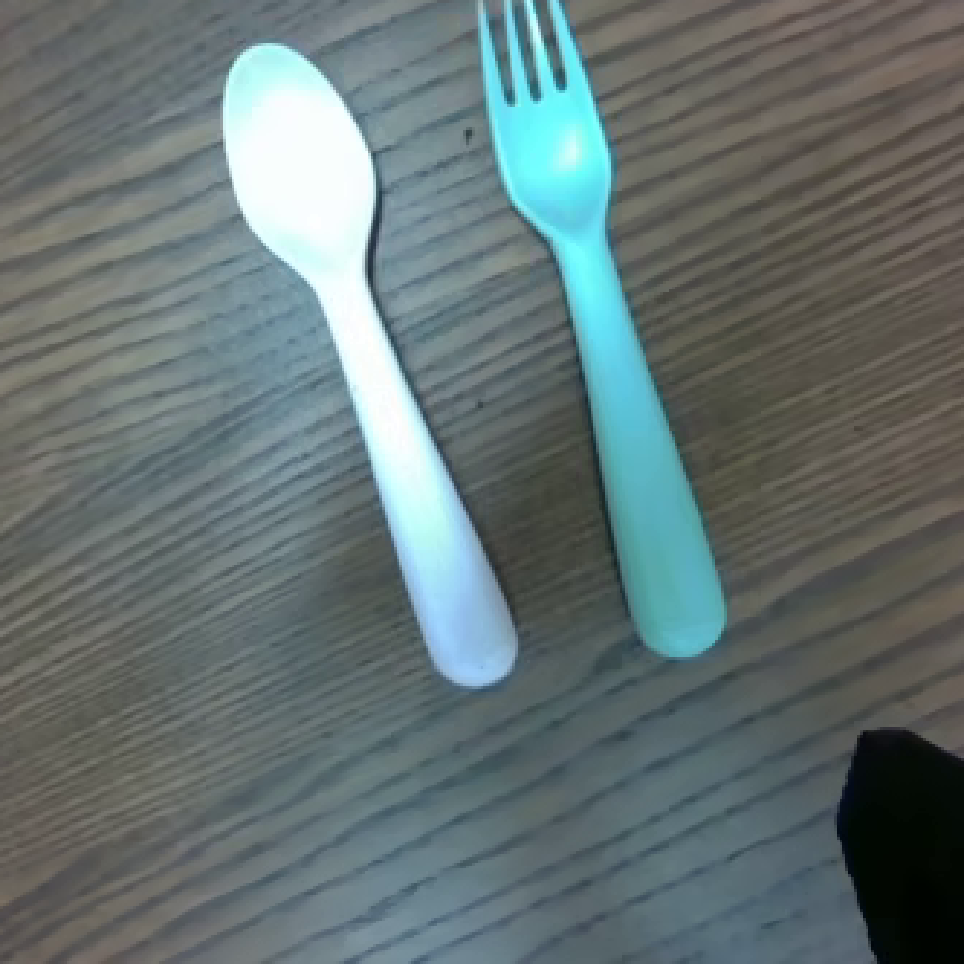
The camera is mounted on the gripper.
The gripper is lined up with the white spoon at 305,178 once it moves 2 cm left and 4 cm up.
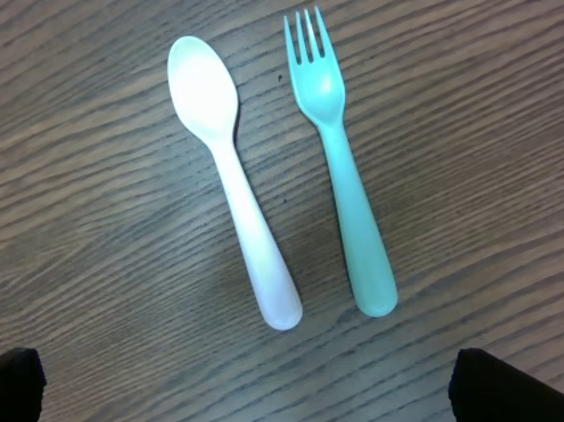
The gripper is lined up with the white spoon at 205,93 once it moves 2 cm left and 4 cm up.
